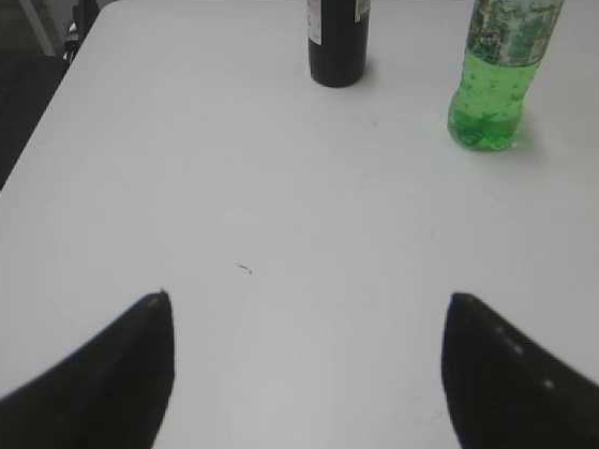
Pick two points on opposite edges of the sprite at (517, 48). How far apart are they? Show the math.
Physical size ≈ 5.6 cm
Edge pixels: (468, 37), (545, 55)
Apparent size = √((545 − 468)² + (55 − 37)²) = 79 px
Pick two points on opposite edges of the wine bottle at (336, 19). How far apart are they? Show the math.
Physical size ≈ 5.5 cm
Edge pixels: (307, 19), (368, 19)
Apparent size = 368 − 307 = 61 px
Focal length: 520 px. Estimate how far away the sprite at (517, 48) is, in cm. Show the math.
Distance = focal length × physical size ÷ apparent size = 520 × 5.6 ÷ 79 = 36.9 cm
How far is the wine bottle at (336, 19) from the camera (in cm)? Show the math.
Distance = focal length × physical size ÷ apparent size = 520 × 5.5 ÷ 61 = 46.9 cm
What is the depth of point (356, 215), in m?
0.406
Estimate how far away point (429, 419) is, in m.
0.307
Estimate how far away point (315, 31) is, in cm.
48.0
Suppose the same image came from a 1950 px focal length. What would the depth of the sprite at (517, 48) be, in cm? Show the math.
Distance = focal length × physical size ÷ apparent size = 1950 × 5.6 ÷ 79 = 138.2 cm
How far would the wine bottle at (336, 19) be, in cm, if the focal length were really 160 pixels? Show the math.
Distance = focal length × physical size ÷ apparent size = 160 × 5.5 ÷ 61 = 14.4 cm
